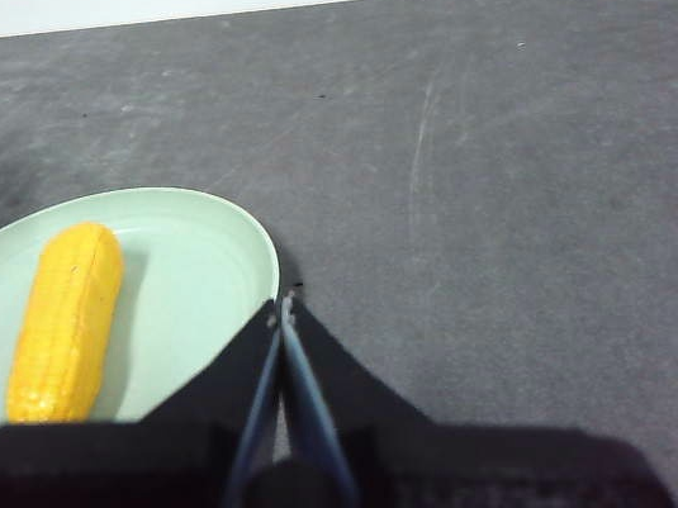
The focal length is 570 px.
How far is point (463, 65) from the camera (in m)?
0.523
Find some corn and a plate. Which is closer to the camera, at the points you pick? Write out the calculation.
Corn: at (57, 371), depth: about 23.7 cm
Plate: at (200, 273), depth: about 32.3 cm
Depths: 23.7 < 32.3
Closer to the camera: corn
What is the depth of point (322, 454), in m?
0.085
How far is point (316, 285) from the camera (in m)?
0.311
